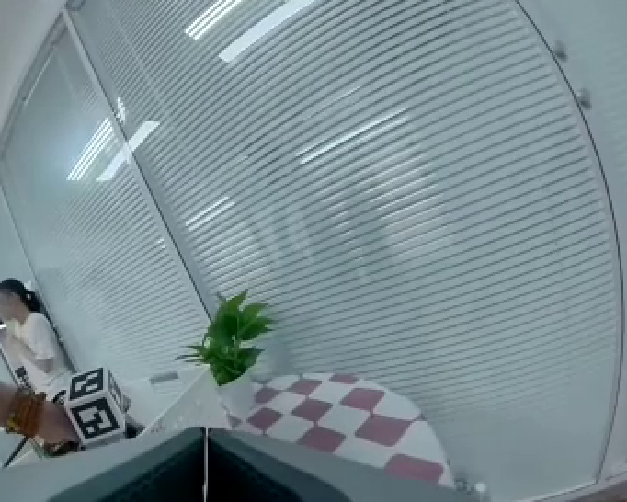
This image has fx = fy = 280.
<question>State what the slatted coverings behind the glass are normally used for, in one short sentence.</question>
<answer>Blinds are normally used to block light and give privacy.</answer>
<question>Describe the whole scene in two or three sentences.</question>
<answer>The tilted, wide-angle view shows a room with large glass panels backed by white horizontal blinds, with ceiling lights reflected in the glass. A leafy green plant in a white pot stands beside a rounded surface with a pink and white checked pattern. At the left, a person in a white top stands in the background, and a hand wearing beaded bracelets is near a white cube with black square markers.</answer>
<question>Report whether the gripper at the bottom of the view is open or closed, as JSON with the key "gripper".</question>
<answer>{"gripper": "closed"}</answer>
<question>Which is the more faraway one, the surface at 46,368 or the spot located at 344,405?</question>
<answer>surface at 46,368</answer>
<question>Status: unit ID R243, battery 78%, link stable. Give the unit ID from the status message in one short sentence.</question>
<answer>The unit ID is R243.</answer>
